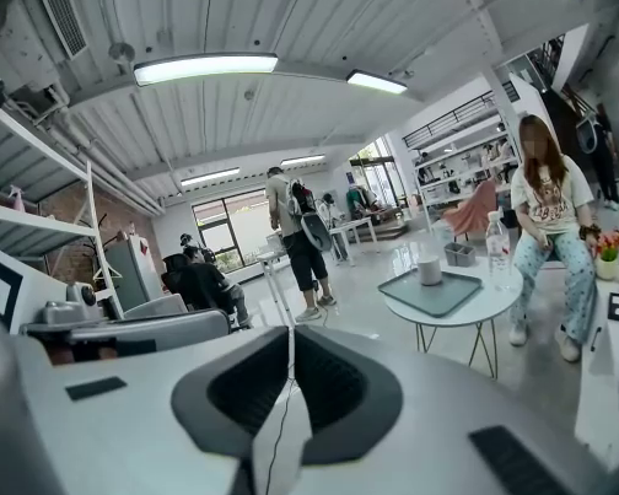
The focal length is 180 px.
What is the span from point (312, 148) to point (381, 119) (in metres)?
1.77

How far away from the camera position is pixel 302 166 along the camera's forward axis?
457.3 cm

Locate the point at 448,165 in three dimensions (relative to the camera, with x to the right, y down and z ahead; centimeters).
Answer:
(270.7, -151.0, 295.6)

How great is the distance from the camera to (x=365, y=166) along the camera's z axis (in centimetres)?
501.8

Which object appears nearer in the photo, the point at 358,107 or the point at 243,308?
the point at 243,308

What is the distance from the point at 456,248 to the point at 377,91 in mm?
3250

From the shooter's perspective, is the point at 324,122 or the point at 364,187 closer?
the point at 324,122

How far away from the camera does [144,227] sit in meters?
3.10

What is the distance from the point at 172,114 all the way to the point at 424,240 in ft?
14.71

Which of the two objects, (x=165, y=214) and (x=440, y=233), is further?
(x=165, y=214)

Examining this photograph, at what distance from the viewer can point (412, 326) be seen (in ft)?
4.60

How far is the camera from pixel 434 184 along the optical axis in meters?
3.04

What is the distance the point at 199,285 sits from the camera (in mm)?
1522

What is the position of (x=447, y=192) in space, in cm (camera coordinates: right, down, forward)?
(267.5, -100.7, 308.2)

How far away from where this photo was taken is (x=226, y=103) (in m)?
1.83

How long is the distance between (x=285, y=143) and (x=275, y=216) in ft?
7.57

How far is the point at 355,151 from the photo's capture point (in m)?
4.58

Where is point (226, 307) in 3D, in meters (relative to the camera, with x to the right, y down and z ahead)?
(-0.862, 0.650, 1.797)

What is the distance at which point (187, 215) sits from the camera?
3891mm

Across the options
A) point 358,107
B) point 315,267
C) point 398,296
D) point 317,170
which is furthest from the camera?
point 317,170

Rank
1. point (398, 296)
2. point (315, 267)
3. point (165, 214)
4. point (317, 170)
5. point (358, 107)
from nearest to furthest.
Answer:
point (398, 296), point (315, 267), point (358, 107), point (165, 214), point (317, 170)

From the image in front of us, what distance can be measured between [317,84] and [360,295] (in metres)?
2.89

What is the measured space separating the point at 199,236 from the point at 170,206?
3.526ft
